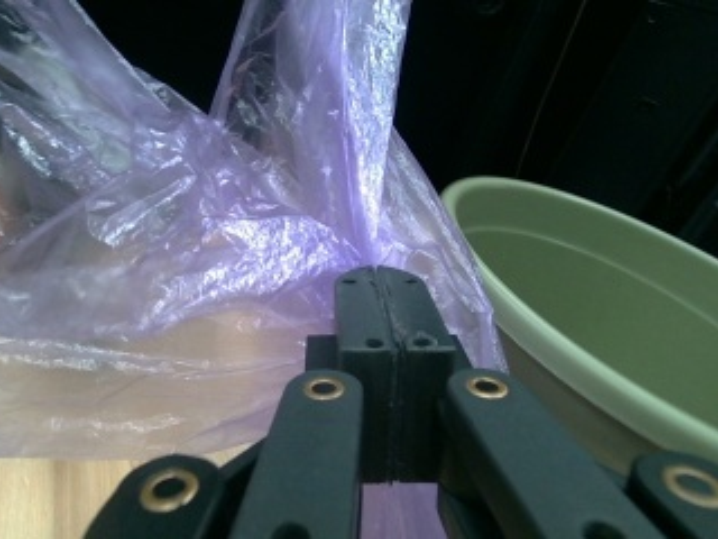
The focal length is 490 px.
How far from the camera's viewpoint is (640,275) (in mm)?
326

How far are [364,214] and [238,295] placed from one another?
0.05 metres

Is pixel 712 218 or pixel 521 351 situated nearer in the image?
pixel 521 351

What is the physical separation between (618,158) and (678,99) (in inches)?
7.74

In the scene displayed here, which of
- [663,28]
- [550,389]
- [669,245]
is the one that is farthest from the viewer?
[663,28]

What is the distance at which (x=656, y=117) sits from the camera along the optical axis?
4.481 ft

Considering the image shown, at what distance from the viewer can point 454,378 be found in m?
0.07

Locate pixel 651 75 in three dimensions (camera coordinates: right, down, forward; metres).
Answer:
(0.771, -0.513, 1.322)

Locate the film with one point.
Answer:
(151, 245)

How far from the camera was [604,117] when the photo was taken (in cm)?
139.9

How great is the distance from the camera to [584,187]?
1498 mm

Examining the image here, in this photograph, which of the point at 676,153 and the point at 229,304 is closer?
the point at 229,304

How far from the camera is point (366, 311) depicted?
0.09 metres

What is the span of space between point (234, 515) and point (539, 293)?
1.022ft

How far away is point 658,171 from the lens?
142.2 centimetres

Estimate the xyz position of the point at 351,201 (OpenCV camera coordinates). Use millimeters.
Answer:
(-3, -23, 162)

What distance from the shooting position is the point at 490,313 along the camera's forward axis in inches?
6.26

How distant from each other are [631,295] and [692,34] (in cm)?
128.9
